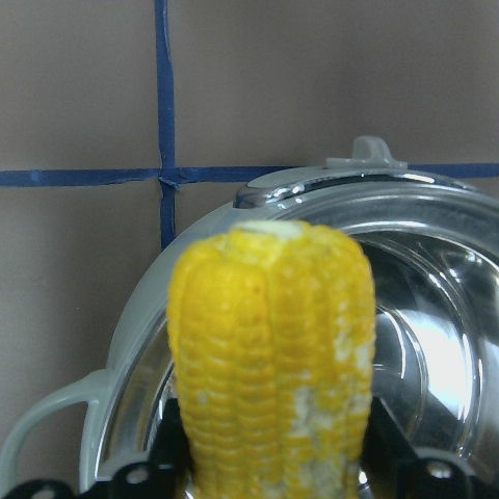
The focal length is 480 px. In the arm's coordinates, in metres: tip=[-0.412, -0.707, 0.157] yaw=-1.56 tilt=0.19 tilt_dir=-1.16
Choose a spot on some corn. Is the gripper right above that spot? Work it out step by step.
Corn: pixel (271, 304)
Spot straight below the gripper: (272, 424)
Gap right in the picture ≈ -0.008 m
Gap up in the picture ≈ 0.046 m
Picture right, in the arm's axes = (cos(yaw), sin(yaw)) = (cos(-1.56), sin(-1.56)) = (0.011, -1.000)
Picture up, in the arm's axes = (-sin(yaw), cos(yaw)) = (1.000, 0.011)
Move = gap right × picture right + gap up × picture up = -0.008 × (0.011, -1.000) + 0.046 × (1.000, 0.011) = (0.046, 0.009) m
Goal = tip + move = (-0.412, -0.707) + (0.046, 0.009) = (-0.366, -0.698) m
Distance to move = √(0.046² + 0.009²) = 0.047 m
Lined up (within 0.02 m)? 0.047 ≥ 0.02, so no
